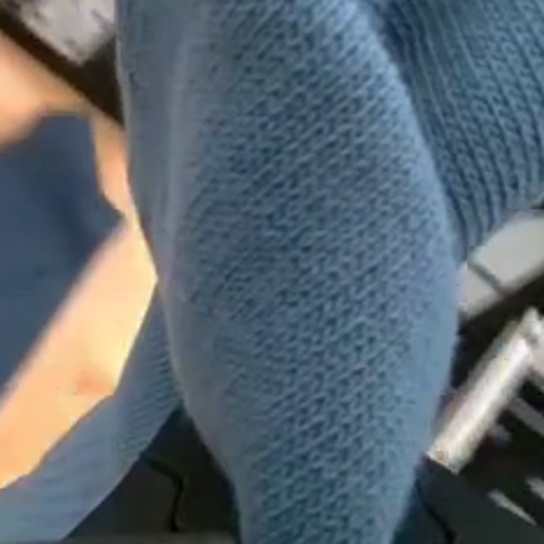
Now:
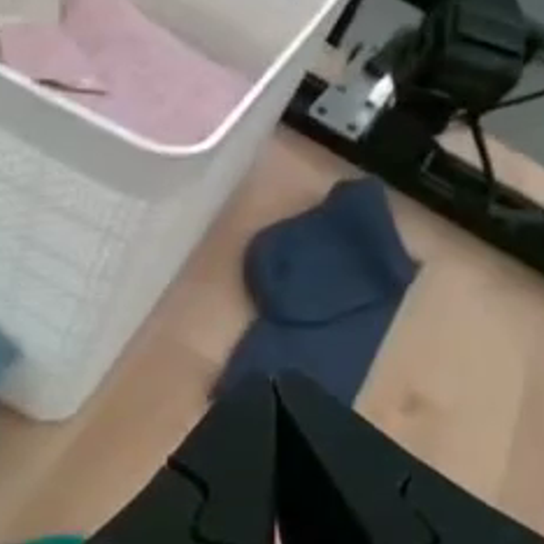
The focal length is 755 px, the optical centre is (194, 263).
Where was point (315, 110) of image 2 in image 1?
[29, 15]
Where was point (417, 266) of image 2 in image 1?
[118, 219]
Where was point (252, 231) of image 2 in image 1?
out of view
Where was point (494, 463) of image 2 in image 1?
hidden
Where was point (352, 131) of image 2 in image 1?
[75, 48]
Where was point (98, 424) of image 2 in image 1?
out of view
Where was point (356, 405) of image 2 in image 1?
[17, 388]
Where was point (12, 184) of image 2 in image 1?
out of view
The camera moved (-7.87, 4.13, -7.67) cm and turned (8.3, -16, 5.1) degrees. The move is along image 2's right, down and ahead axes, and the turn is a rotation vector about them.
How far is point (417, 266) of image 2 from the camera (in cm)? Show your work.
Match in image 1: (118, 219)
Lens distortion: small
Corrected for the turn = (118, 219) rotated by (-8.3, 16, -5.1) degrees = (332, 327)
Parallax in x = 332 - 417 = -85 px
Pixels from centre = 332 - 194 = 138 px
Depth = (focal length · move right - pixels from centre · move ahead) / parallax = (755 · (-7.87) - 138 · (-7.67)) / (-85) = (-5941.85 - (-1058.46)) / (-85) = -4883.39 / (-85) = 57.5 cm
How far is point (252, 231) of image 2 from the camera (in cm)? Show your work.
Match in image 1: out of view, so can't triangulate
Estimated depth ≈ 57.9 cm
